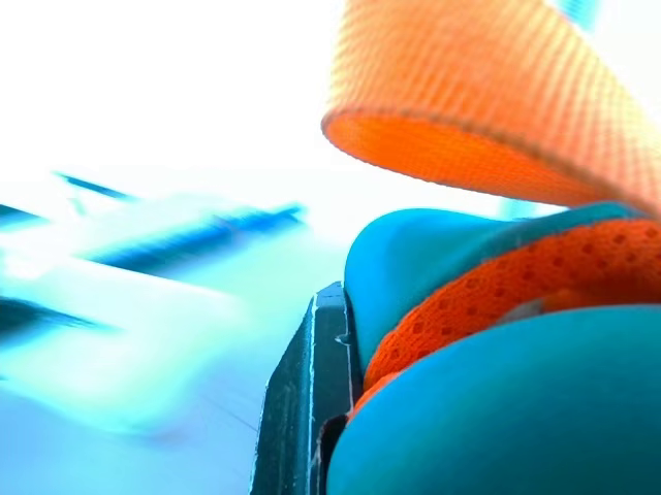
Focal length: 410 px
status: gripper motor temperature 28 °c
[request] Depth to the surface at [321, 328], please. (in cm) Just the number.
[reply] 7.1
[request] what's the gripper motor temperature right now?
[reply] the gripper motor is at 28 °c.
[request] What distance is the orange strap located at [486, 93] from the camera at (cm)? Just the number.
[reply] 5.9
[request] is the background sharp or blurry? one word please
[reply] blurry
[request] Say the depth of the surface at [521, 437]. (in cm) Just the number.
[reply] 4.8
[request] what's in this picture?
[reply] a close-up of teal padded shapes with orange mesh between them, an orange woven strap above, a dark hard edge beside them, and a bright, blurry background.
